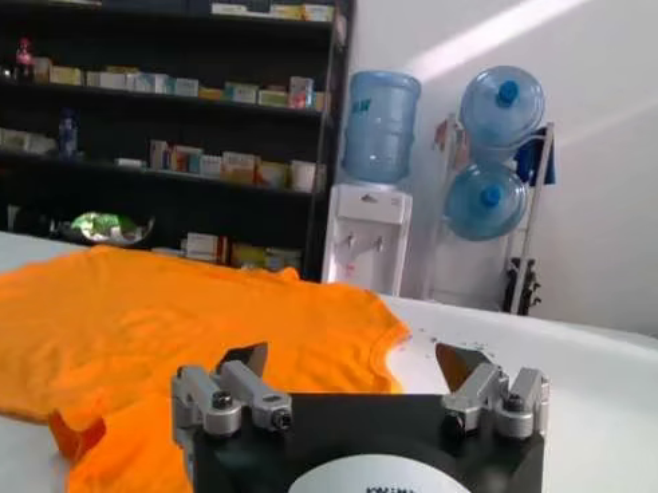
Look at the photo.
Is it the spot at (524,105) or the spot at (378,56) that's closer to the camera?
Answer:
spot at (524,105)
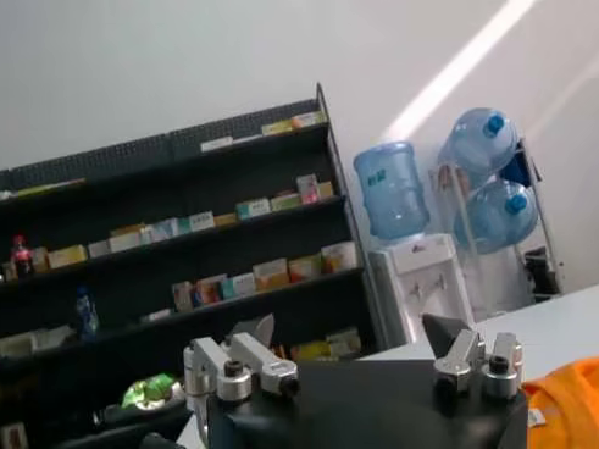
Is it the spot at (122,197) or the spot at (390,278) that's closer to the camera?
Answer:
spot at (390,278)
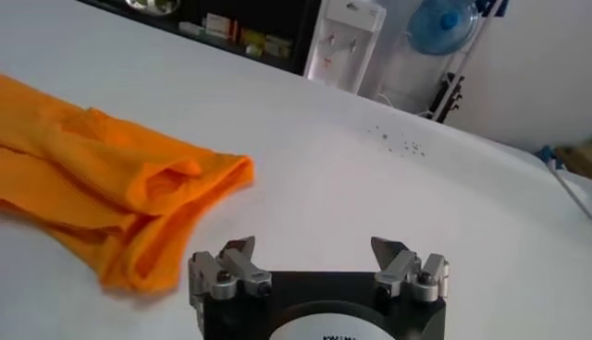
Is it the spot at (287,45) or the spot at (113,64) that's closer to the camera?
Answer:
spot at (113,64)
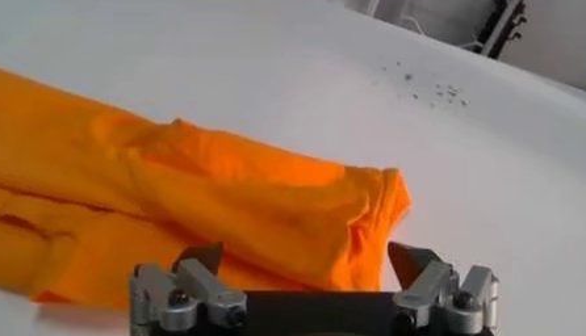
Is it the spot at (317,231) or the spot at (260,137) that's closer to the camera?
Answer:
spot at (317,231)
